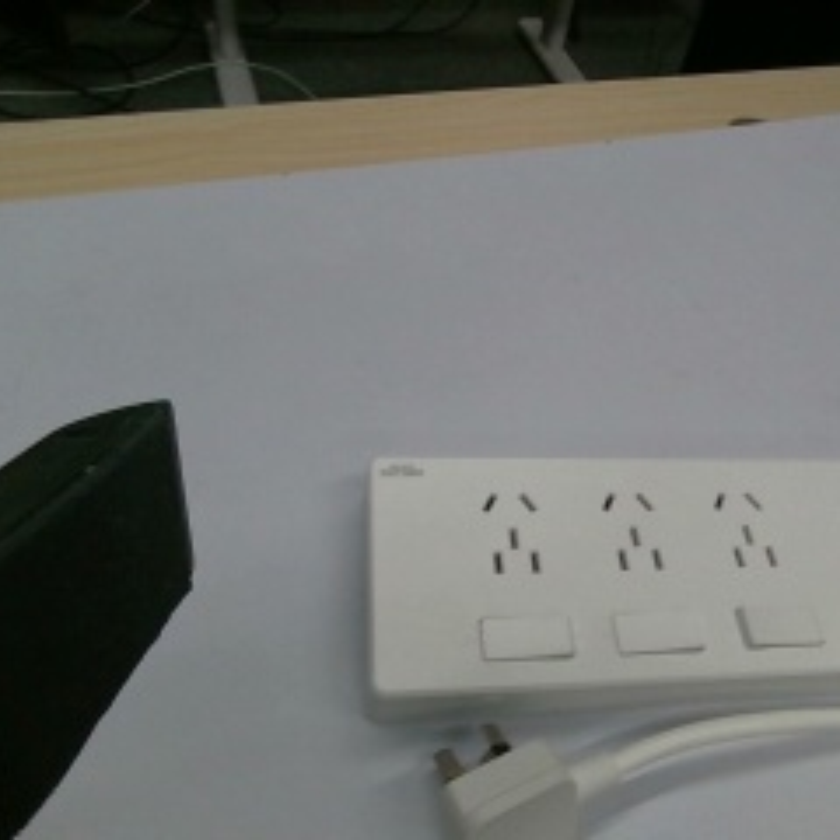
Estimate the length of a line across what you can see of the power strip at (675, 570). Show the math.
Real size ≈ 8.9 cm
Edges: (675, 460), (675, 701)
Apparent size = 701 - 460 = 241 px
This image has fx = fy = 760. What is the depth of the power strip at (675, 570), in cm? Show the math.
Depth = focal length · real size / apparent size = 760 · 8.9 / 241 = 28.1 cm
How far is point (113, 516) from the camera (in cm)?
7.5
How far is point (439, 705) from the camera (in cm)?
23.3
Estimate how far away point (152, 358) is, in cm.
31.0
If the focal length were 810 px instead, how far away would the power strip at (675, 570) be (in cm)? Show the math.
Depth = focal length · real size / apparent size = 810 · 8.9 / 241 = 29.9 cm
